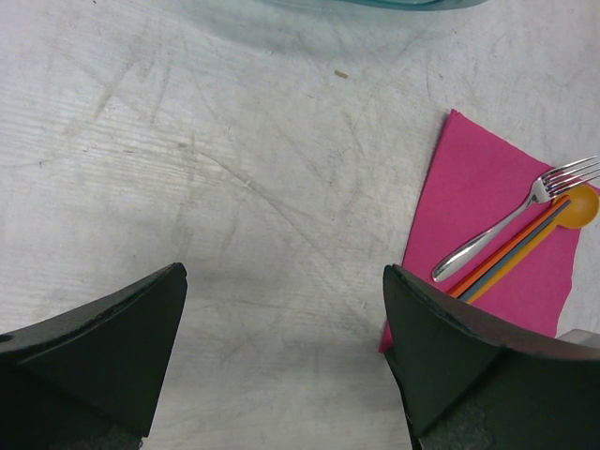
Is a rightward sweep from the image centre the one that risks meeting the fork at column 553, row 183? Answer: yes
From the camera's view, if the gripper moved a little rightward, would the space between it and the fork at column 553, row 183 get larger or smaller? Answer: smaller
